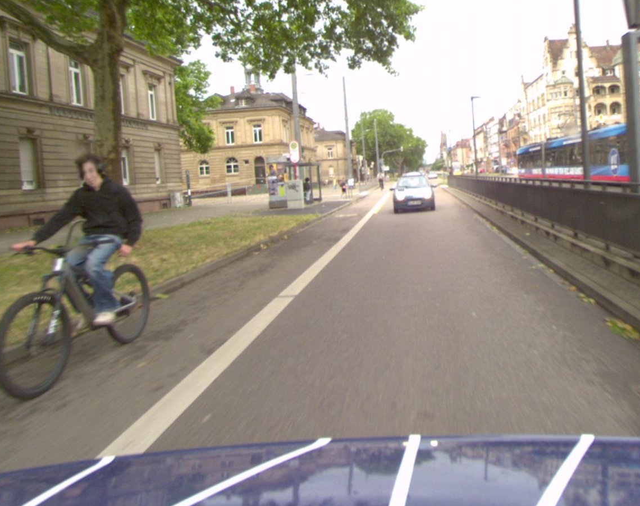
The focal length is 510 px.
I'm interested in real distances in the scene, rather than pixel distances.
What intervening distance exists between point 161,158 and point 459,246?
26544 millimetres

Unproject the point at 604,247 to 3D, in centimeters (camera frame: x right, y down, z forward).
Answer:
(394, -3, 651)

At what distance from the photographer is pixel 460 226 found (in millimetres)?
14312

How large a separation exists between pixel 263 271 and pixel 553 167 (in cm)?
3298

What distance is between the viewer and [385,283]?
25.8 feet

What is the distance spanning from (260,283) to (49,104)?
19170 mm

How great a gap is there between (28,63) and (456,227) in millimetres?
19436

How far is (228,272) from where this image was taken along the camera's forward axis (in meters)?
10.1

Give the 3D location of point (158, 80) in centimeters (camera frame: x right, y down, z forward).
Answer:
(-961, -1070, 3289)

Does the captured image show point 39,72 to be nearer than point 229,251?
No

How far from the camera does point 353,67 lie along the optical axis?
50.2 feet

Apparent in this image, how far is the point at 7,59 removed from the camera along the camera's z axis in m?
21.8

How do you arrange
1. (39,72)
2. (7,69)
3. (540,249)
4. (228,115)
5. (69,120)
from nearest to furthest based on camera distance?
(540,249), (7,69), (39,72), (69,120), (228,115)

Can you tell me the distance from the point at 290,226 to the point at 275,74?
693cm

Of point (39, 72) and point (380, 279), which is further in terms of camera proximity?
point (39, 72)

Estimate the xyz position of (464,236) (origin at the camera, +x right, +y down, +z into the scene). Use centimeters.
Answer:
(360, -38, 1218)

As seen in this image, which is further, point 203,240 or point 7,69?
point 7,69

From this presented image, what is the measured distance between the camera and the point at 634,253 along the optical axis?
18.0 ft

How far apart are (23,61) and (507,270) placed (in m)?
22.8

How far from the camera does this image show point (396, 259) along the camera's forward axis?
32.5 ft

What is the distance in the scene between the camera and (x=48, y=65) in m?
23.9

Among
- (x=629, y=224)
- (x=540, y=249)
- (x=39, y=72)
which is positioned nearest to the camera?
(x=629, y=224)

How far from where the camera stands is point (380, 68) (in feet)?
48.4
